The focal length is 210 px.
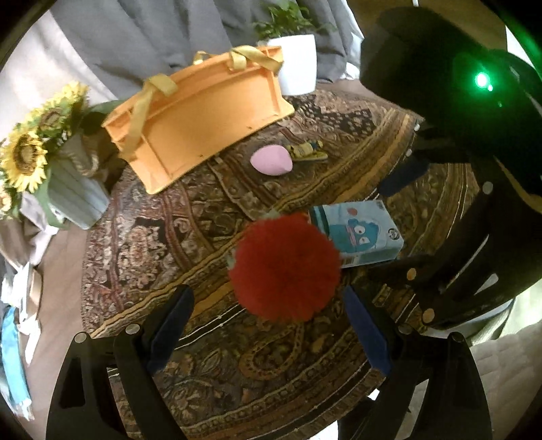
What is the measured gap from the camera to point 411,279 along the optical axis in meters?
0.089

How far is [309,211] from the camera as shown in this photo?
175 millimetres

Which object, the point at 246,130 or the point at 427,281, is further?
the point at 246,130

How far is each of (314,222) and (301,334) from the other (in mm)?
90

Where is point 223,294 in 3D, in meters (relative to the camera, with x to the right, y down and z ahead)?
(-0.040, 0.057, 0.176)

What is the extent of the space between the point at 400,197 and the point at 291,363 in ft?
0.650

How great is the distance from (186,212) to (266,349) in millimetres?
187

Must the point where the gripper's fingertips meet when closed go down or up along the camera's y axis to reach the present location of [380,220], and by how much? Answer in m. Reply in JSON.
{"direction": "up", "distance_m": 0.043}

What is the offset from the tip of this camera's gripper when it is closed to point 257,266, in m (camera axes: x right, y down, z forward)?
(-0.006, -0.014, -0.011)

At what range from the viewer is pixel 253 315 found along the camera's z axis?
16.0 centimetres

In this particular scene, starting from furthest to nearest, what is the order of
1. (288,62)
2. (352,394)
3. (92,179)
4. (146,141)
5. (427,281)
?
(288,62) → (92,179) → (146,141) → (352,394) → (427,281)

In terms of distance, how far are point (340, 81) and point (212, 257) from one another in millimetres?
590

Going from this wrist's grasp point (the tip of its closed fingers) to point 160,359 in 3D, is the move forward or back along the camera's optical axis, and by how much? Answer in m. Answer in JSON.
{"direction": "back", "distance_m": 0.065}

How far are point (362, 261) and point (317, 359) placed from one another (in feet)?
0.275

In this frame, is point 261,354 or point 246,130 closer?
point 261,354

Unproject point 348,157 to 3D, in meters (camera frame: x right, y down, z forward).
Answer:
(0.104, -0.095, 0.248)

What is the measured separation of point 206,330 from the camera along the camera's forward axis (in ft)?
0.520

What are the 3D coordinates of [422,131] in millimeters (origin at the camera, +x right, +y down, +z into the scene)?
(120, -77, 116)

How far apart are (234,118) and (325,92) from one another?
269 millimetres

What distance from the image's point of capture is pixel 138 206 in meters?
0.284

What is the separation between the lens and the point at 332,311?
0.149 meters

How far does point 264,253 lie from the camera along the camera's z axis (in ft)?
0.394

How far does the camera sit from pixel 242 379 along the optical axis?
0.426 feet

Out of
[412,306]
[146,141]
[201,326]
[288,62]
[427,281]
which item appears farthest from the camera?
[288,62]

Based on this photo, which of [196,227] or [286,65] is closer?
[196,227]

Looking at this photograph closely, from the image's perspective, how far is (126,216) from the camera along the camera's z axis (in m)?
0.278

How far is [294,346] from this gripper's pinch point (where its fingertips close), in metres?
0.057
